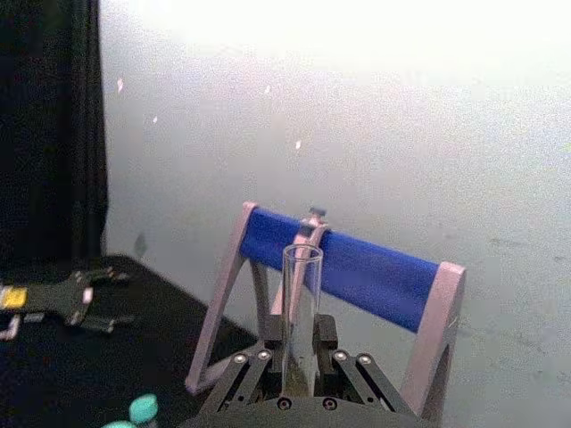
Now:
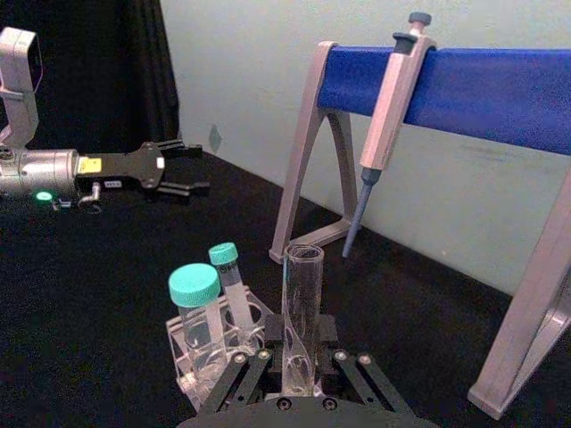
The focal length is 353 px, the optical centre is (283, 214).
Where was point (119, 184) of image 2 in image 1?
[41, 315]
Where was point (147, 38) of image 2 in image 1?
[86, 148]
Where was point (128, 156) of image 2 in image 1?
[54, 287]
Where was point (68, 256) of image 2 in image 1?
out of view
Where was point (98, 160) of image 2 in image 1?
[22, 293]
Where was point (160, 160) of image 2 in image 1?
[87, 292]
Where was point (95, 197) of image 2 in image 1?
[13, 333]
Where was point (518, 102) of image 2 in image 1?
[383, 285]
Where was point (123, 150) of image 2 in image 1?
[39, 249]
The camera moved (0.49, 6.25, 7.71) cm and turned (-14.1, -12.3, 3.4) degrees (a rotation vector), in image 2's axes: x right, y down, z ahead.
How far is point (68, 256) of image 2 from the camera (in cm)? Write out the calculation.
Same point in image 1: out of view, so can't triangulate
Depth by eye ≈ 50.0 cm
